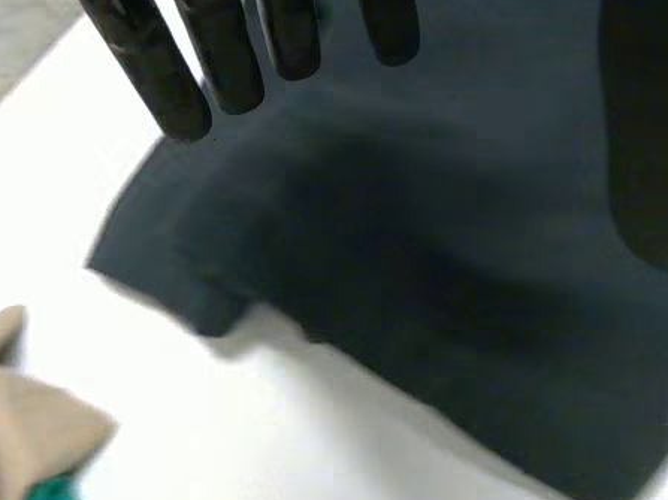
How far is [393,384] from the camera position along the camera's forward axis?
0.226 meters

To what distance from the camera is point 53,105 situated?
0.522 m

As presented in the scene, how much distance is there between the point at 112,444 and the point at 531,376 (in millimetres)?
190

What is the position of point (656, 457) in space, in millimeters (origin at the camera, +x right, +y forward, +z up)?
(99, 176, -64)

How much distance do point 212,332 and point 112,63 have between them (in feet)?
1.102

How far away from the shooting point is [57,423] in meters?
0.282

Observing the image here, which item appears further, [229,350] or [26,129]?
[26,129]

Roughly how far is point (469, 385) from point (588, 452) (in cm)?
4.4

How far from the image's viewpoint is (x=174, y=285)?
0.945 feet

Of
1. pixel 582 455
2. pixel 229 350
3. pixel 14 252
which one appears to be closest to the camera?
pixel 582 455

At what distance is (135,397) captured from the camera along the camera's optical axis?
287 millimetres

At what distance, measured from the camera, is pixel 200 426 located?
0.261 m

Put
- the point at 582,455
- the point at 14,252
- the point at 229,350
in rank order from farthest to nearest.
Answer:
the point at 14,252 → the point at 229,350 → the point at 582,455

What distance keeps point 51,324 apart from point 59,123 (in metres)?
0.217

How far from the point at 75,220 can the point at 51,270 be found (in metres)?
0.039

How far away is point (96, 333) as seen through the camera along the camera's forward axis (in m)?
0.326

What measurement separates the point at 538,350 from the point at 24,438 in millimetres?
224

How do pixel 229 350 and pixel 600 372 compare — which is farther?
pixel 229 350

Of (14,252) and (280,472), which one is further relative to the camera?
(14,252)

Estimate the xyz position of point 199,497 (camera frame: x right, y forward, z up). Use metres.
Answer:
(-0.053, 0.244, -0.099)

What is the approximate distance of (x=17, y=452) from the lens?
0.885 ft

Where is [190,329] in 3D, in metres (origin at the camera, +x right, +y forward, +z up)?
(-0.065, 0.277, -0.036)

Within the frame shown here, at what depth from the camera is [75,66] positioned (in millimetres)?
547
